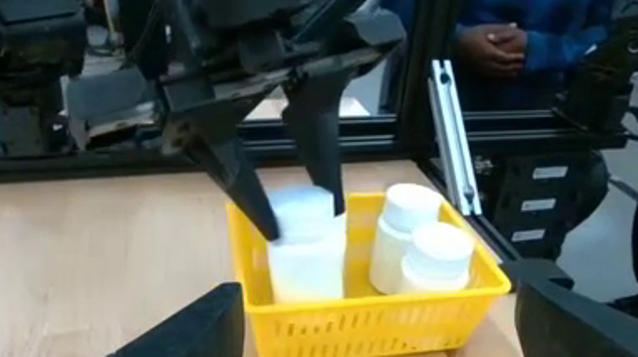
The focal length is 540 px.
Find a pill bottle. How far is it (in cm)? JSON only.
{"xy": [435, 266], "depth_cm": 30.8}
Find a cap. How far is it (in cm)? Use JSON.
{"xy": [413, 202], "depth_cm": 35.3}
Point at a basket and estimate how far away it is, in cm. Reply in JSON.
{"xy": [373, 324], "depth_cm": 30.4}
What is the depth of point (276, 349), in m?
0.301
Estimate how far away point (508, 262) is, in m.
0.422
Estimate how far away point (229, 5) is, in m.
0.229
